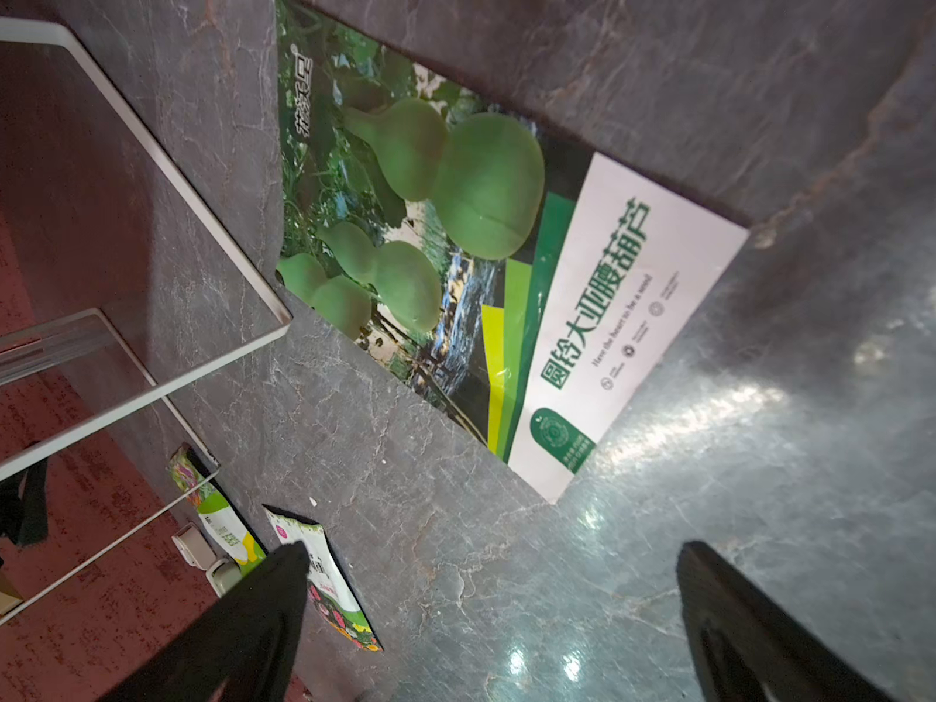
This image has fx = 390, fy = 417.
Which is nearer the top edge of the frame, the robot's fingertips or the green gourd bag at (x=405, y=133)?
The green gourd bag at (x=405, y=133) is closer to the top edge than the robot's fingertips.
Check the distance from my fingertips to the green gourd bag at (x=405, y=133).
The distance from the fingertips to the green gourd bag at (x=405, y=133) is 13 cm.
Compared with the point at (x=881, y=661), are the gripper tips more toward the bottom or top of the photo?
The gripper tips are closer to the top edge than the point at (x=881, y=661).
